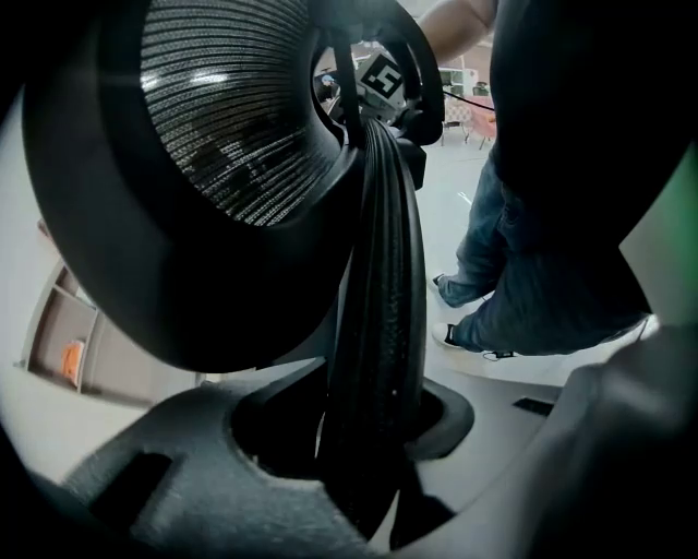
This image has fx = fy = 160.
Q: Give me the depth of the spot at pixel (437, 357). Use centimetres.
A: 78.4
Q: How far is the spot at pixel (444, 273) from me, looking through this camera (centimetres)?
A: 104.2
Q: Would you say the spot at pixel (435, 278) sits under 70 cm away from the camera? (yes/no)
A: no
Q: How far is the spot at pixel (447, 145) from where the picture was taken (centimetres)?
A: 207.7
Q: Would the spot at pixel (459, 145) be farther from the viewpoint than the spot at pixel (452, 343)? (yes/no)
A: yes
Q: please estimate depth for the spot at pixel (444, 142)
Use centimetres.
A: 212.2
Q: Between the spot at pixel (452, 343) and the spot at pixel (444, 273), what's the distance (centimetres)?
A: 47.6
